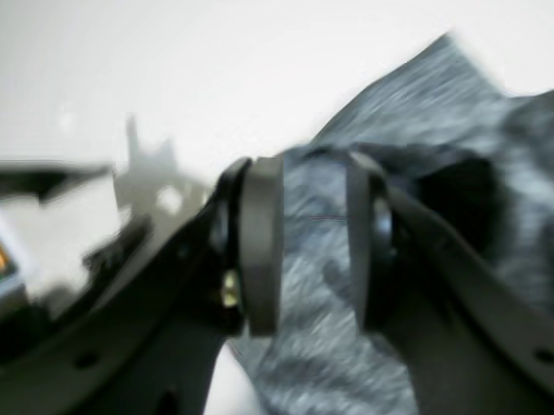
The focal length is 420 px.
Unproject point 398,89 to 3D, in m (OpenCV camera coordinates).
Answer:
(0.060, -0.058, 0.201)

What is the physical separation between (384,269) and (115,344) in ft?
0.166

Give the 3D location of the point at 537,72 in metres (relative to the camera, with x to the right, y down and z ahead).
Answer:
(0.109, -0.057, 0.165)

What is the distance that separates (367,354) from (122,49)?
0.274 m

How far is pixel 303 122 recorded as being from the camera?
0.747 ft

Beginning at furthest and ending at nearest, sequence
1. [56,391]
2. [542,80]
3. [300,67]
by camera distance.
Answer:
1. [300,67]
2. [542,80]
3. [56,391]

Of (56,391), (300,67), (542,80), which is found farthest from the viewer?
(300,67)

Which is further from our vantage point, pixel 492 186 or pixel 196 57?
pixel 196 57

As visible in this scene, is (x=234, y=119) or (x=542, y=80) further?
(x=234, y=119)

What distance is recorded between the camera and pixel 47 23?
37.7 cm

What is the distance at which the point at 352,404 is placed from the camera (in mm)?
187

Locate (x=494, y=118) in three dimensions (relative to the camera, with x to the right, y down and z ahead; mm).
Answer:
(95, -39, 175)

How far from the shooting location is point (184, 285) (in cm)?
7.5

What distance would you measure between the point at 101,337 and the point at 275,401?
0.557 feet

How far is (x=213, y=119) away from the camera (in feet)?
0.864

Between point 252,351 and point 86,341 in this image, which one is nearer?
point 86,341

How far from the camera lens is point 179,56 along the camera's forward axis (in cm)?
28.6

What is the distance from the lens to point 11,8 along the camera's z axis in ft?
1.351

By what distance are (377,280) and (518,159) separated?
0.394 feet

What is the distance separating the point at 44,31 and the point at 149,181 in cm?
20.3

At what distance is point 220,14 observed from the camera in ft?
0.890

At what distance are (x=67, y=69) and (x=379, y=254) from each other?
1.151 ft

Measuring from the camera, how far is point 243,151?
246 millimetres
